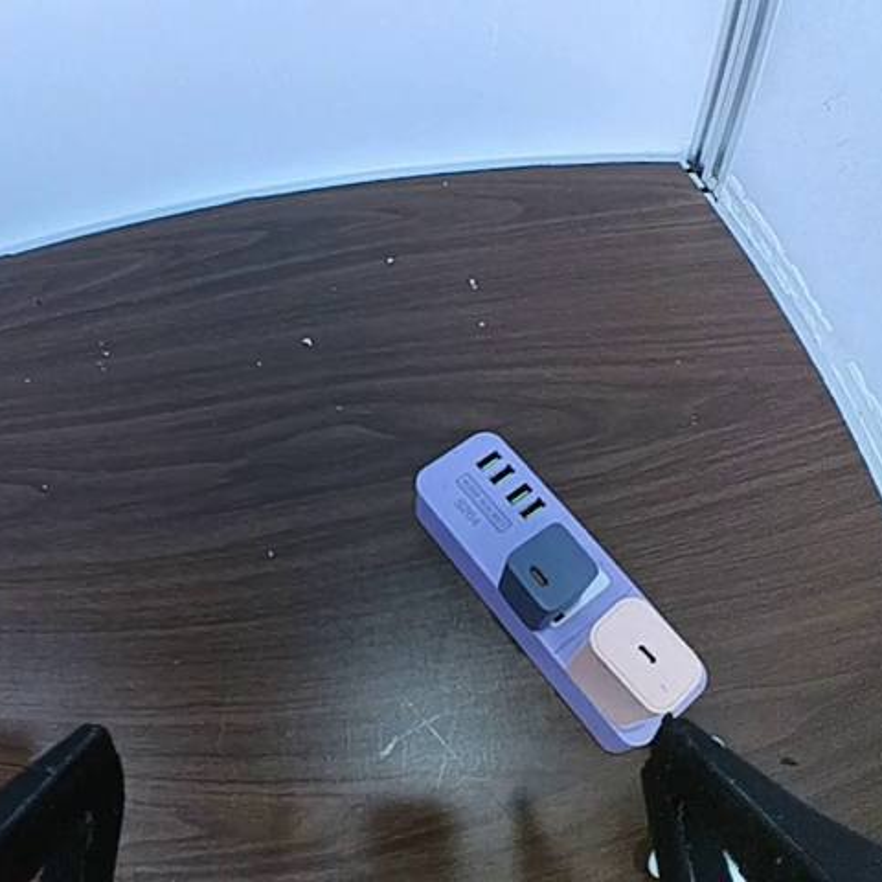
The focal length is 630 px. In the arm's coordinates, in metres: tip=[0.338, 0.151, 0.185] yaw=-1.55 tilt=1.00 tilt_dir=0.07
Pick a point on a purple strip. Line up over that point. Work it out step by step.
Purple strip: pixel (486, 497)
Spot straight below the gripper: (420, 790)
Offset right in the image ~ 0.035 m
Offset up in the image ~ 0.124 m
Image right, in the arm's axes = (cos(yaw), sin(yaw)) = (cos(-1.55), sin(-1.55)) = (0.021, -1.000)
Image up, in the arm's axes = (-sin(yaw), cos(yaw)) = (1.000, 0.021)
Move = offset right * image right + offset up * image up = 0.035 * (0.021, -1.000) + 0.124 * (1.000, 0.021) = (0.125, -0.032) m
New position = tip + move = (0.338, 0.151) + (0.125, -0.032) = (0.463, 0.119) m
Length of the move = sqrt(0.125**2 + (-0.032)**2) = 0.129 m
Already lined up (within 0.02 m)? 0.129 >= 0.02, so no
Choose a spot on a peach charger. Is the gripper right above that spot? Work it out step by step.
Peach charger: pixel (645, 662)
Spot straight below the gripper: (420, 790)
Offset right in the image ~ 0.081 m
Offset up in the image ~ 0.034 m
Image right, in the arm's axes = (cos(yaw), sin(yaw)) = (cos(-1.55), sin(-1.55)) = (0.021, -1.000)
Image up, in the arm's axes = (-sin(yaw), cos(yaw)) = (1.000, 0.021)
Move = offset right * image right + offset up * image up = 0.081 * (0.021, -1.000) + 0.034 * (1.000, 0.021) = (0.036, -0.080) m
New position = tip + move = (0.338, 0.151) + (0.036, -0.080) = (0.374, 0.071) m
Length of the move = sqrt(0.036**2 + (-0.080)**2) = 0.088 m
Lined up (within 0.02 m)? 0.088 >= 0.02, so no
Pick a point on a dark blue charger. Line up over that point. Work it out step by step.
Dark blue charger: pixel (550, 570)
Spot straight below the gripper: (420, 790)
Offset right in the image ~ 0.053 m
Offset up in the image ~ 0.075 m
Image right, in the arm's axes = (cos(yaw), sin(yaw)) = (cos(-1.55), sin(-1.55)) = (0.021, -1.000)
Image up, in the arm's axes = (-sin(yaw), cos(yaw)) = (1.000, 0.021)
Move = offset right * image right + offset up * image up = 0.053 * (0.021, -1.000) + 0.075 * (1.000, 0.021) = (0.076, -0.051) m
New position = tip + move = (0.338, 0.151) + (0.076, -0.051) = (0.414, 0.100) m
Length of the move = sqrt(0.076**2 + (-0.051)**2) = 0.092 m
Already lined up (within 0.02 m)? 0.092 >= 0.02, so no
